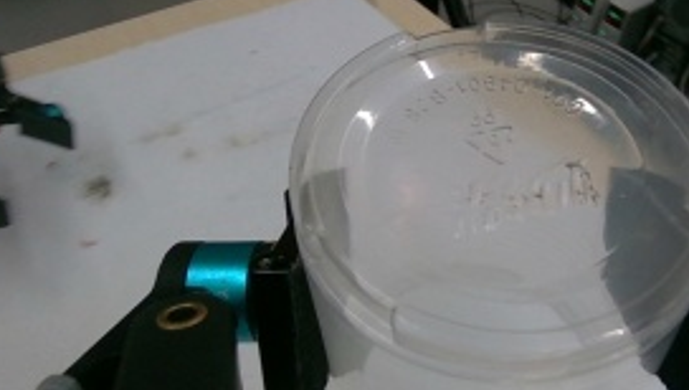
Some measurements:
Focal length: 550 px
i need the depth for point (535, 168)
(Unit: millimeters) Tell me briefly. The distance from the camera to point (535, 168) is 81 millimeters.
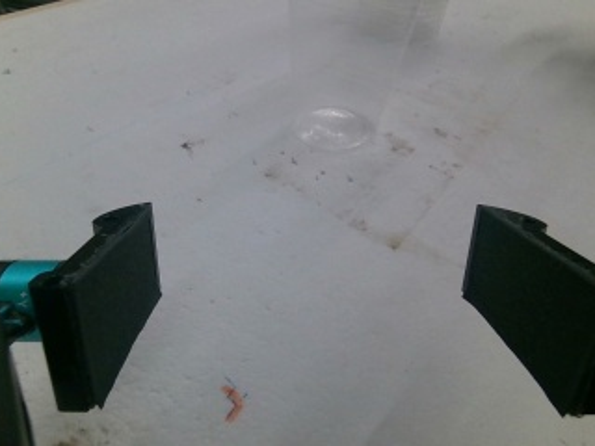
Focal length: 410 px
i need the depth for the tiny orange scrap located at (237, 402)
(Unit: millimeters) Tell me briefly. The distance from the camera to the tiny orange scrap located at (237, 402) is 125 millimeters.
